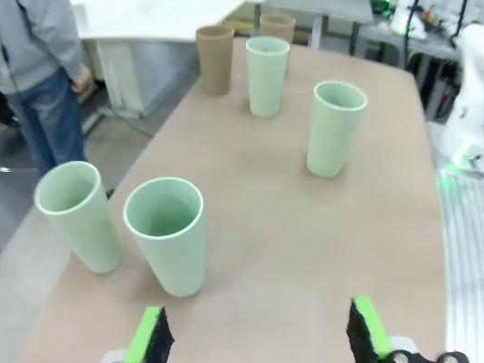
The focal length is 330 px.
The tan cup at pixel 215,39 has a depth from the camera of 64.8 centimeters.
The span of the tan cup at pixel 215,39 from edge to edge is 7.2 centimeters.
